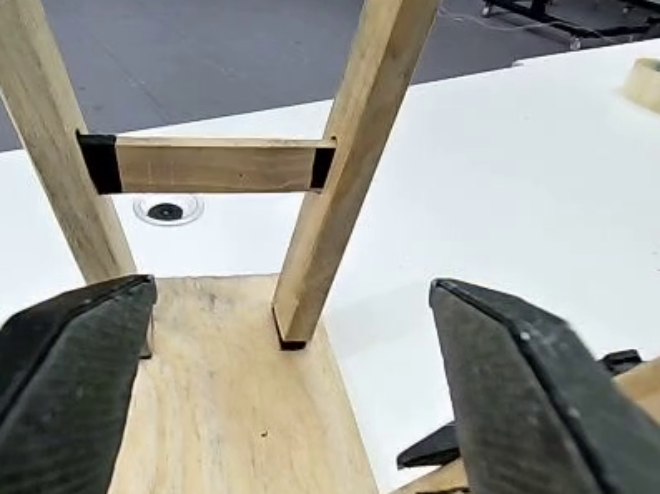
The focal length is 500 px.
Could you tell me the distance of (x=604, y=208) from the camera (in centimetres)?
52.7

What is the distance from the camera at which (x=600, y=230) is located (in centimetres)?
49.4

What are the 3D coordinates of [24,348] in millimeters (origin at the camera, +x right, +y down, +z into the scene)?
(-40, 13, 63)

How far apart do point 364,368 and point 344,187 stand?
0.138 m

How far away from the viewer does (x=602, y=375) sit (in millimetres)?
64

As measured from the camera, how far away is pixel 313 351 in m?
0.296

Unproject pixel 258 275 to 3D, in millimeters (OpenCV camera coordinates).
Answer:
(-50, 20, 349)

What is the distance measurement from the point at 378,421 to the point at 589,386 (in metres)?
0.232

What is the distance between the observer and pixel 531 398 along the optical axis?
6.3 centimetres

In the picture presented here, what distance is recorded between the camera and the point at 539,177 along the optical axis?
559 mm

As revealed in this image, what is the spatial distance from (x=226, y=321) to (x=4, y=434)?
25.3cm

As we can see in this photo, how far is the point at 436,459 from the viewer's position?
6.25 inches

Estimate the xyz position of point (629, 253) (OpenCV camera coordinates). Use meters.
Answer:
(0.270, 0.007, 0.469)

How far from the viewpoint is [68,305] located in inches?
2.92

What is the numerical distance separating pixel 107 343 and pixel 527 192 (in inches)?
20.40

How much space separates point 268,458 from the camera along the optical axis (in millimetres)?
236

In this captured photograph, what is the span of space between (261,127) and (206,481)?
0.405 meters
